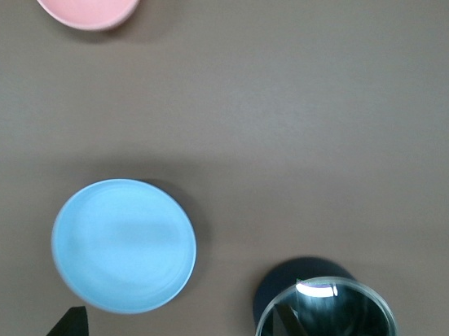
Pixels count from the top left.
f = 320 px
Should you shift left or right to be lined up with the pink plate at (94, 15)?
Left, that's it.
What distance separates the pink plate from the camera, in centimetres?
I'd estimate 40.1 cm.
